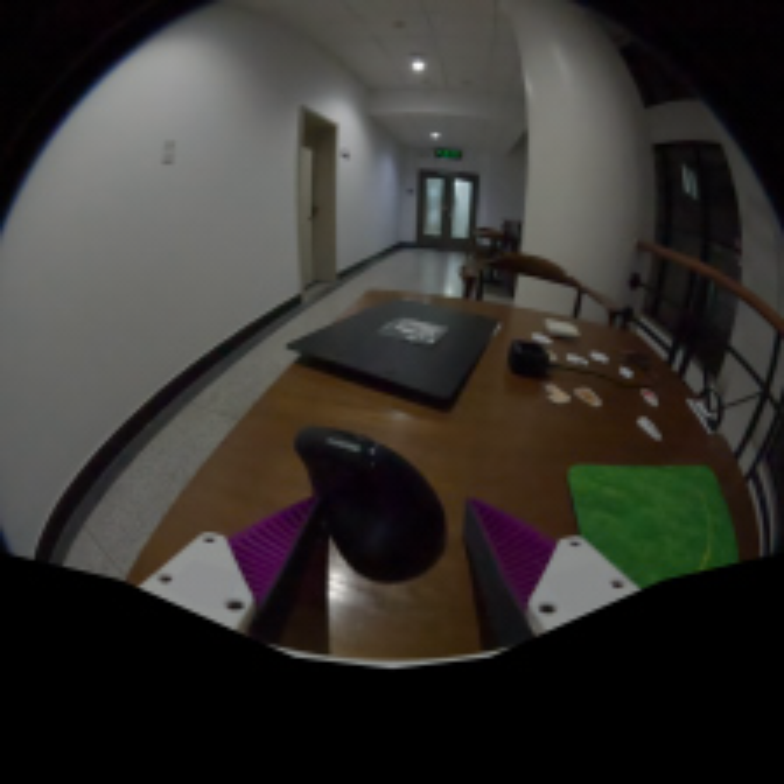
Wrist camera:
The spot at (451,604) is 0.000 m above the table.
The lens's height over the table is 0.187 m.
